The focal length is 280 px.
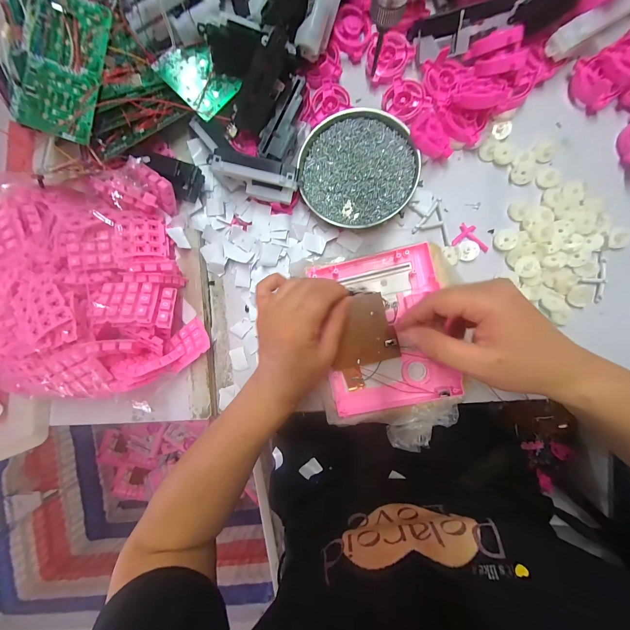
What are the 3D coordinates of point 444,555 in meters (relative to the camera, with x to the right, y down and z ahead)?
(0.091, 0.168, 0.198)

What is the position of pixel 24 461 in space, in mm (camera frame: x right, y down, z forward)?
(-865, 436, 839)

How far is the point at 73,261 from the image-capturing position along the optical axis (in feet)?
1.041

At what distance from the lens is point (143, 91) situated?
326mm

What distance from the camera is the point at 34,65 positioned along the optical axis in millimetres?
303

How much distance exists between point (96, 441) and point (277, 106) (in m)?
1.290

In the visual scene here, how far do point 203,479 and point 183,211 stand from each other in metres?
0.311

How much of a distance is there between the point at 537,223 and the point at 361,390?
0.876 feet

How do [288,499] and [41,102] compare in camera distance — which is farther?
[288,499]

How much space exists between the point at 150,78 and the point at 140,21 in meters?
0.047

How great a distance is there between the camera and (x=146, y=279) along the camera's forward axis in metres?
0.308

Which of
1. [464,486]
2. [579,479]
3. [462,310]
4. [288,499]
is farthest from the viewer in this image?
[579,479]

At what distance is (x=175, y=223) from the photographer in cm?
36.2

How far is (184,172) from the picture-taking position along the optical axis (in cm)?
33.6

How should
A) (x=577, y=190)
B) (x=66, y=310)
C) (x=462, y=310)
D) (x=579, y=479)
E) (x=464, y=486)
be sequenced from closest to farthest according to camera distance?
(x=462, y=310)
(x=66, y=310)
(x=577, y=190)
(x=464, y=486)
(x=579, y=479)

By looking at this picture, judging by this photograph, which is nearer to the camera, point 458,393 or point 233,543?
point 458,393

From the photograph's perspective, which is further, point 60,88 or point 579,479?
point 579,479

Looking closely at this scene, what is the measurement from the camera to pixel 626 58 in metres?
0.285

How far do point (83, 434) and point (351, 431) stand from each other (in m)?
1.106

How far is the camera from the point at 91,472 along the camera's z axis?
105.8cm

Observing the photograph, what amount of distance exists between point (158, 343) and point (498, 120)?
46.6cm

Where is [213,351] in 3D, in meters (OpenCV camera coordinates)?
(-0.132, 0.047, 0.367)

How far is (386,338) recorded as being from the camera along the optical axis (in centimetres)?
30.3
